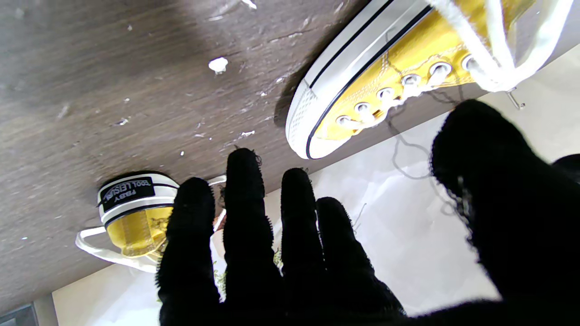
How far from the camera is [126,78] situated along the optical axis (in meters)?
0.13

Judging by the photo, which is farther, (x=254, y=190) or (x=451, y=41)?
(x=451, y=41)

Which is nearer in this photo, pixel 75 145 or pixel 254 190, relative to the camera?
pixel 254 190

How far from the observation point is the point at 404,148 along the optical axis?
668 millimetres

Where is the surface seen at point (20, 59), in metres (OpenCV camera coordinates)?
(-0.107, -0.043, 0.096)

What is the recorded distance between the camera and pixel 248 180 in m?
0.10

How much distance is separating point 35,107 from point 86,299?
541 mm

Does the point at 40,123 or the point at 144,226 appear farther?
the point at 144,226

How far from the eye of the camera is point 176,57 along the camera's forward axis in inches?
5.08

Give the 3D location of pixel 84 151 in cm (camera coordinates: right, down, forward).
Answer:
(-13.4, -1.0, 16.1)

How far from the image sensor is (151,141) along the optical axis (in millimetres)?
182

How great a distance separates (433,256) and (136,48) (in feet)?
2.19

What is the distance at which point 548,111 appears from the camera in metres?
0.61

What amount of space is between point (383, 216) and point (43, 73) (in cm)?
61.7

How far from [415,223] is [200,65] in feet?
2.01

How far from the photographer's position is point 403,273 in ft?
1.81

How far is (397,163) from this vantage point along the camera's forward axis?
65.2cm

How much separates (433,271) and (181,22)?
2.172 ft

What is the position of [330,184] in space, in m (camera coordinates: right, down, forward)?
(0.104, 0.044, 0.608)

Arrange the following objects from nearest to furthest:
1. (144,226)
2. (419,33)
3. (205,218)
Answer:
(205,218) < (419,33) < (144,226)

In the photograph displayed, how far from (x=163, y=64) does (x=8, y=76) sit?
0.199 feet

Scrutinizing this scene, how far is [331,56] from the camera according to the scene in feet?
0.56

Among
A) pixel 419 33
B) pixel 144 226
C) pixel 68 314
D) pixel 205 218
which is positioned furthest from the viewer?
pixel 68 314
